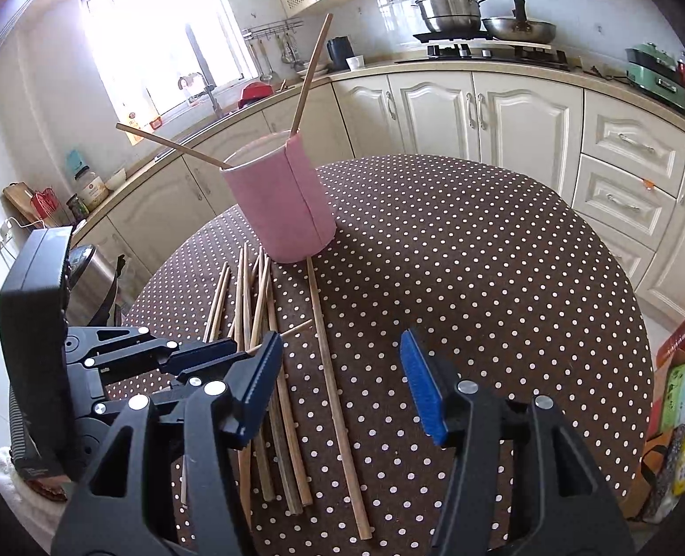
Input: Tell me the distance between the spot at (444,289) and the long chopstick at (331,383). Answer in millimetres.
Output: 105
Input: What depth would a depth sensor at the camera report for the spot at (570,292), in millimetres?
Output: 151
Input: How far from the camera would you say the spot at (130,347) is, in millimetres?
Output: 135
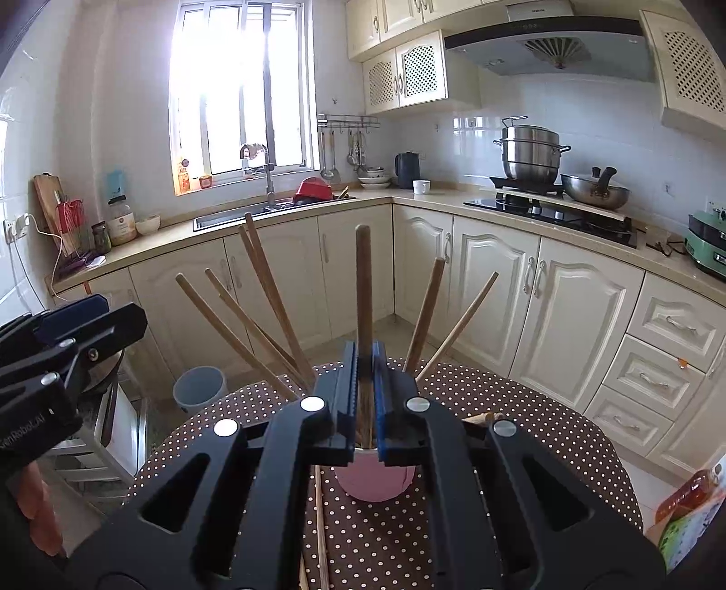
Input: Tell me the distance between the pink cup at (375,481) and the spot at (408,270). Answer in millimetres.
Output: 1350
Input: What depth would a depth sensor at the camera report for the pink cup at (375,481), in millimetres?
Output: 185
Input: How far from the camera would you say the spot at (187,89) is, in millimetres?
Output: 1127
